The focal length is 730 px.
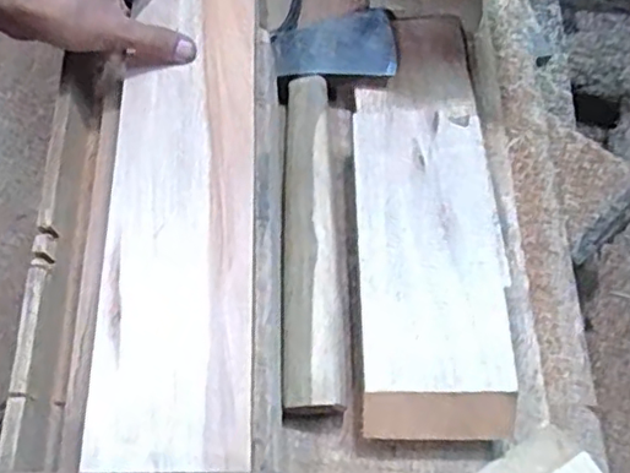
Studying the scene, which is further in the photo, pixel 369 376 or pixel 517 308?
pixel 517 308

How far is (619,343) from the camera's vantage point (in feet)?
3.440

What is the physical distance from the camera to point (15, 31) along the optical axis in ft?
1.756

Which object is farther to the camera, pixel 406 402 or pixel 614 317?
pixel 614 317

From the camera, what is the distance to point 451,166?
0.588 meters

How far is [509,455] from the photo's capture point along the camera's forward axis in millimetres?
533

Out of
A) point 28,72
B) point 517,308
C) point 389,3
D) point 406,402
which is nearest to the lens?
point 406,402

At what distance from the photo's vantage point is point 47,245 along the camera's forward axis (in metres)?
0.514

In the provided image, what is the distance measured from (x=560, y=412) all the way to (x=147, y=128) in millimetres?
388

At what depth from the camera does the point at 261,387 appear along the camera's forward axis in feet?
1.486

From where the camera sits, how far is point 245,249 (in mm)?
501

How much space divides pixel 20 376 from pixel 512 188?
1.418 ft

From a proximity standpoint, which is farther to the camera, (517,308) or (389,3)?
(389,3)

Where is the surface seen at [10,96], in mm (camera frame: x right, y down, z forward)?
(-594, -274, 1406)

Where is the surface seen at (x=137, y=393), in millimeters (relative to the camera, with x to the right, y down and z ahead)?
(-113, 100, 465)

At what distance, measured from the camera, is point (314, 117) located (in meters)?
0.636

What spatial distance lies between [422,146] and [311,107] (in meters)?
0.110

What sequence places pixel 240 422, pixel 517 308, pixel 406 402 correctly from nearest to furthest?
pixel 240 422, pixel 406 402, pixel 517 308

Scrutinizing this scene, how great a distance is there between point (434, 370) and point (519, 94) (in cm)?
32.1

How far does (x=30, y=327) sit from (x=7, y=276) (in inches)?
33.80

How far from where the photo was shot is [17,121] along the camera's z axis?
1.382 metres

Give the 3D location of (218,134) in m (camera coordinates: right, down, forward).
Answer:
(-0.072, -0.077, 0.543)

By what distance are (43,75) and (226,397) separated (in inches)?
45.88
